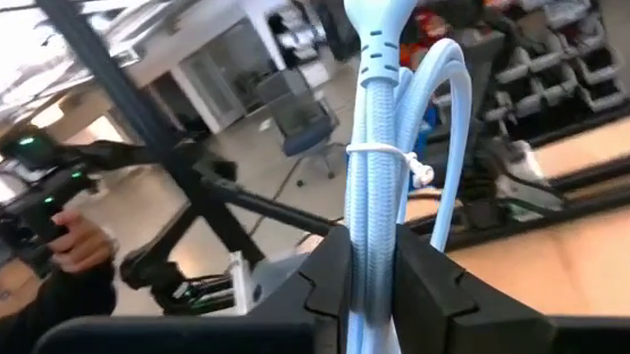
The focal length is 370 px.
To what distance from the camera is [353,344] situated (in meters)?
0.094

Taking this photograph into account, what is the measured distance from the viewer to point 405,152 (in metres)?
0.098

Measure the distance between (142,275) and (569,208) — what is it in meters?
0.690

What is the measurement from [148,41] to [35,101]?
1606 millimetres

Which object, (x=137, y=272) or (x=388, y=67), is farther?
(x=137, y=272)

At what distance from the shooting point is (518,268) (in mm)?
406

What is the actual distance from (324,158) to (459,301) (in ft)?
11.335

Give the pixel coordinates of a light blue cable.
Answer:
(376, 141)

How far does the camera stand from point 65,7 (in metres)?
0.456

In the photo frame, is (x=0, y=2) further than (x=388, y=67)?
Yes

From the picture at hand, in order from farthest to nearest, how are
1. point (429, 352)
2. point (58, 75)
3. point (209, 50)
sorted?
point (209, 50)
point (58, 75)
point (429, 352)

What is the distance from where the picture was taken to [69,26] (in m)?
0.461

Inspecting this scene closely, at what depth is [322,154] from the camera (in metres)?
3.480

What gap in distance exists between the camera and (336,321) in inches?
2.30

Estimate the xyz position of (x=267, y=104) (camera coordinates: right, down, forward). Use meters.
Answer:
(-0.442, -0.673, 3.433)

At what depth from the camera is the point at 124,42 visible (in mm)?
5222

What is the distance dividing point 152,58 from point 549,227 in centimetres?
585.0

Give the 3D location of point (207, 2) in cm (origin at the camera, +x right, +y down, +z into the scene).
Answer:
(-146.8, -237.7, 501.1)
